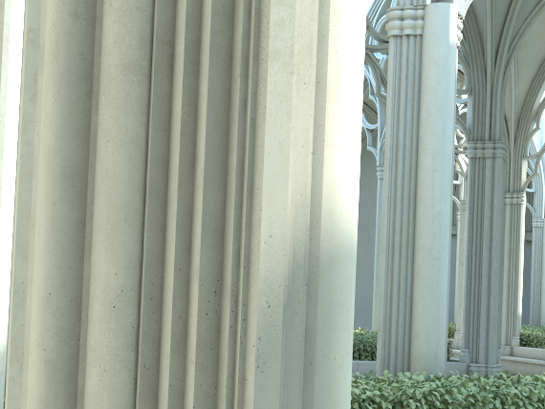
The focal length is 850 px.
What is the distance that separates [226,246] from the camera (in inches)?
56.5

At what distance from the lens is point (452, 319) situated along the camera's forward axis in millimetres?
28939

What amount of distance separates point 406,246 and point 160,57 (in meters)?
6.02

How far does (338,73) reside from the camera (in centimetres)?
172

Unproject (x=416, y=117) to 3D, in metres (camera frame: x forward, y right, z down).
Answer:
(7.45, 1.23, -0.74)

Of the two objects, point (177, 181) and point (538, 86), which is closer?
point (177, 181)

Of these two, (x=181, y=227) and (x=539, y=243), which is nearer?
(x=181, y=227)

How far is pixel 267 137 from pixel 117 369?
1.58 feet

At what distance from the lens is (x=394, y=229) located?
7.40 metres

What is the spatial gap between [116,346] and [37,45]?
2036 millimetres

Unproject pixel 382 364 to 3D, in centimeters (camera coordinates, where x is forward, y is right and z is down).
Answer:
(727, 95, 137)

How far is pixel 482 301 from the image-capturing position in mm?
13407

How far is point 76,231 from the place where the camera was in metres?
1.54

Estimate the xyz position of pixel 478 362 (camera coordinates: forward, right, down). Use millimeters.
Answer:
(13328, 3208, 2474)

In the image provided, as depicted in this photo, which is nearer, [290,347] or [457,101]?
[290,347]

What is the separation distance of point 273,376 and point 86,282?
16.0 inches

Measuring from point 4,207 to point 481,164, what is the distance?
34.3 ft

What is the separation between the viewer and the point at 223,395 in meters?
1.39

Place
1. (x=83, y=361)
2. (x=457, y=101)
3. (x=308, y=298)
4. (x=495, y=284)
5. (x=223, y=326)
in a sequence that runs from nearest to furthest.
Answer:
(x=223, y=326) → (x=83, y=361) → (x=308, y=298) → (x=495, y=284) → (x=457, y=101)

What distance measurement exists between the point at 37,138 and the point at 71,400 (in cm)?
183

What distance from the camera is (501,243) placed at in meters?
13.8

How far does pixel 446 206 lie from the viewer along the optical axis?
7299 mm

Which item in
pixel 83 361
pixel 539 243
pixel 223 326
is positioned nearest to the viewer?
pixel 223 326
